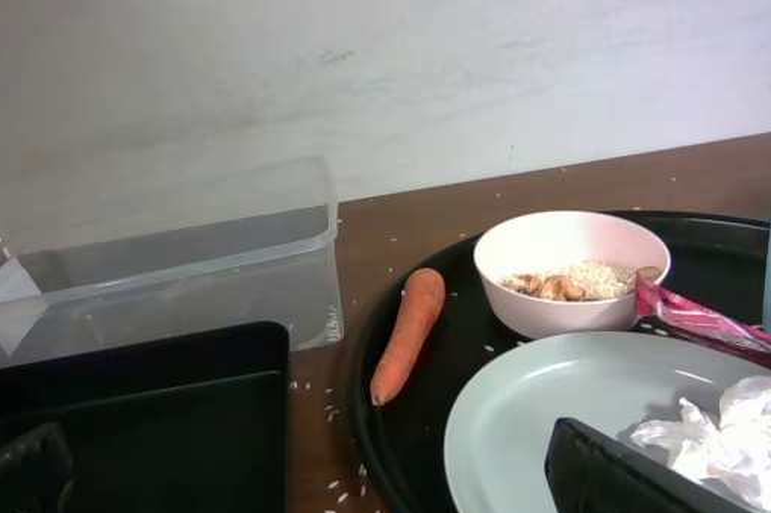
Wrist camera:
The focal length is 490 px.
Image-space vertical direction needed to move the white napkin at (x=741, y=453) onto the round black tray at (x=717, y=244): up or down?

up

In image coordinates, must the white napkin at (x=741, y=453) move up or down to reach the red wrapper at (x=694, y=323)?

up

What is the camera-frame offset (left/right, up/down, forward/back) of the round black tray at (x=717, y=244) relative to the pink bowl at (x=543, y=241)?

138 millimetres to the right, then 2 millimetres down, then 1 millimetre forward

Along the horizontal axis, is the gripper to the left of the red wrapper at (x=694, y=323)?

yes

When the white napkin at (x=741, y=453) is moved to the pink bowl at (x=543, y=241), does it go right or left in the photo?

left

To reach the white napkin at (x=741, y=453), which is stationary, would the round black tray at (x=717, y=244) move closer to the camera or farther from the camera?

closer

